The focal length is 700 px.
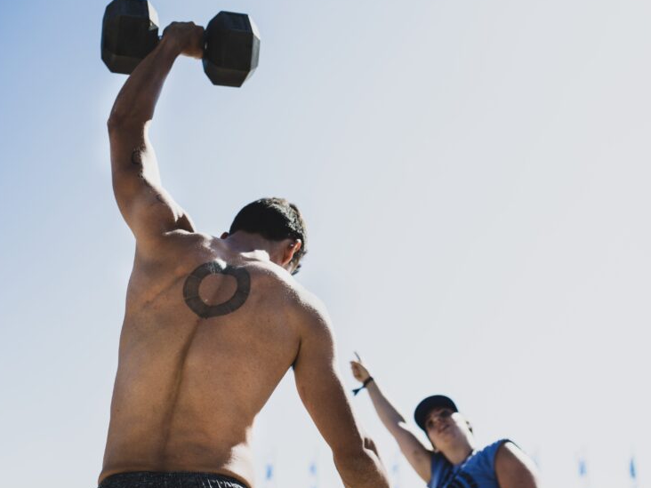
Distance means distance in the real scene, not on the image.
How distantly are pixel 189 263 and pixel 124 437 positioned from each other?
19.6 inches

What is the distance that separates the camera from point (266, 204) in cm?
230

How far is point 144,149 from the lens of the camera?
7.21 feet

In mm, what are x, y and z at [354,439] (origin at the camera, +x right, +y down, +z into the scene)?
(75, 511, 1822)

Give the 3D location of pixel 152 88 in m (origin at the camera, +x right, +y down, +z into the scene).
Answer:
(-0.61, -0.55, 2.42)

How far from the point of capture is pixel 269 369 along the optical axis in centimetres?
184

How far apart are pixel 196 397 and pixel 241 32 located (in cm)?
180

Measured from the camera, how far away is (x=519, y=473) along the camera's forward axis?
10.4 feet

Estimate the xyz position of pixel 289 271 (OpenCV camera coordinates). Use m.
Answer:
(-0.12, 0.09, 2.34)

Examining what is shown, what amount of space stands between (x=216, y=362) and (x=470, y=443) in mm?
2416

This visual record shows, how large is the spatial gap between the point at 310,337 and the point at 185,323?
0.35 metres

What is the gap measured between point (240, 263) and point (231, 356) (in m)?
0.33

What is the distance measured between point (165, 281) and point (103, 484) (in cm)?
55

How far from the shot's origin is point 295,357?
192 centimetres

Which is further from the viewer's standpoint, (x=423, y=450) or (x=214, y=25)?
(x=423, y=450)

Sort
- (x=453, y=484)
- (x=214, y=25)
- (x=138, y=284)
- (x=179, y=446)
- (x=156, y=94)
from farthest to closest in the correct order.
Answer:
(x=453, y=484)
(x=214, y=25)
(x=156, y=94)
(x=138, y=284)
(x=179, y=446)

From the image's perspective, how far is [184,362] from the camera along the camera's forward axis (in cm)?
173

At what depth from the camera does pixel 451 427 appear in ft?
12.3

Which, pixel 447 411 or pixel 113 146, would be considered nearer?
pixel 113 146

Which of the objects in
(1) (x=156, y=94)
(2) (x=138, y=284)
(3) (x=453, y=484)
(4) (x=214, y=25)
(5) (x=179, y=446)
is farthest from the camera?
(3) (x=453, y=484)

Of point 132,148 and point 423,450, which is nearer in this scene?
point 132,148

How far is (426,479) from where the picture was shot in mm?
4030

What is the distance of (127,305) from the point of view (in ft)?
6.30
